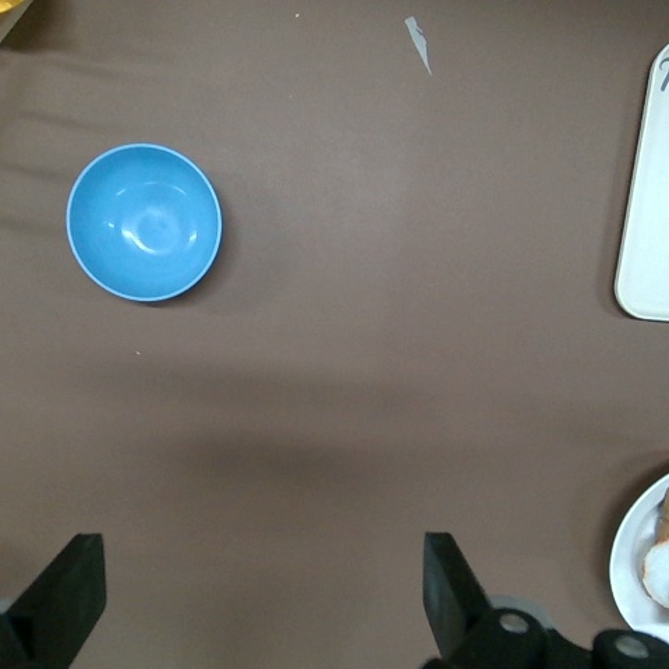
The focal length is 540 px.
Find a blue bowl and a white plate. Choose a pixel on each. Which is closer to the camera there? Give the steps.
Blue bowl: pixel (142, 209), depth ≈ 50.1 cm
White plate: pixel (634, 537), depth ≈ 55.3 cm
Compare the depths: 50.1 < 55.3
Closer to the camera: blue bowl
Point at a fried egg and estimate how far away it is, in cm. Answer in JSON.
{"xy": [668, 558], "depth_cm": 54.2}
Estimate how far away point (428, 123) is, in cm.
50.9
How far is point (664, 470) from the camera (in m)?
0.561
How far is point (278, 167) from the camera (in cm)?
51.2
